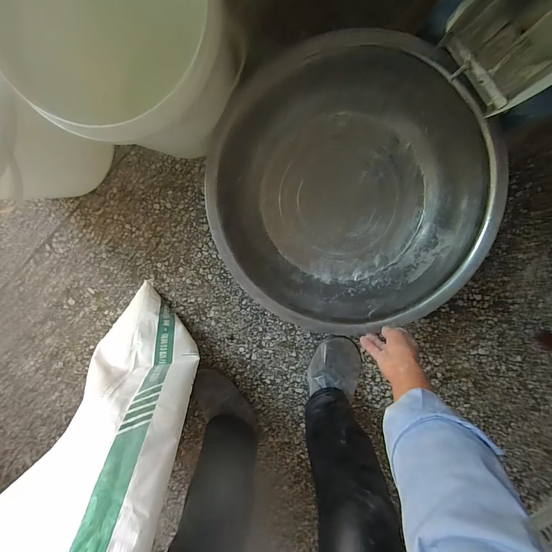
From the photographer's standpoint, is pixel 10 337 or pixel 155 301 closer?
pixel 155 301

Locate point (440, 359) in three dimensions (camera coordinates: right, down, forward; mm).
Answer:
(436, 222, 857)

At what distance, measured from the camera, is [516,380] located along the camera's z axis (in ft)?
2.772

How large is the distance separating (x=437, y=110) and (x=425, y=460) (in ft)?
2.041

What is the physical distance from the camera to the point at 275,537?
99.9 centimetres

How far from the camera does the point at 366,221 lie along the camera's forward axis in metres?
0.780

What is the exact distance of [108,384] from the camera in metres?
0.608

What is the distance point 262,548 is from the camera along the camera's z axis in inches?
39.23

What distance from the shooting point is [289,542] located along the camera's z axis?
3.284 feet

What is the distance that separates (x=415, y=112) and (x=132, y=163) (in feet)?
2.164

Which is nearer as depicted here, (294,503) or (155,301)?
(155,301)

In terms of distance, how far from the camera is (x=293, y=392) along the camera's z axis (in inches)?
35.36

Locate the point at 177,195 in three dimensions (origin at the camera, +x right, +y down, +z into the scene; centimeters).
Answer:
(-24.6, -20.0, 80.7)

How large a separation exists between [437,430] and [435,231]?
0.495 meters

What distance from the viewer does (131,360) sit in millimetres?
737

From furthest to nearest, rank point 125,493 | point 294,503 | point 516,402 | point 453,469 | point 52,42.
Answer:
point 294,503
point 516,402
point 52,42
point 125,493
point 453,469

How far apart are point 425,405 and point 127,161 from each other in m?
0.808

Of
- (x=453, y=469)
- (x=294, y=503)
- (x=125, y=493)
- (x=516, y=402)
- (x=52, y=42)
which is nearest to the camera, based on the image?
(x=453, y=469)

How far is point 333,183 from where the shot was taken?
776 millimetres

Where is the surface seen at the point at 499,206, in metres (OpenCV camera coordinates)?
(0.405, -0.127, 0.584)

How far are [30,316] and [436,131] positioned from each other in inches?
43.71

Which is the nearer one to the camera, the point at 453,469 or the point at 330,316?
the point at 453,469

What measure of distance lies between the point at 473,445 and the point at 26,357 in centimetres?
108.9
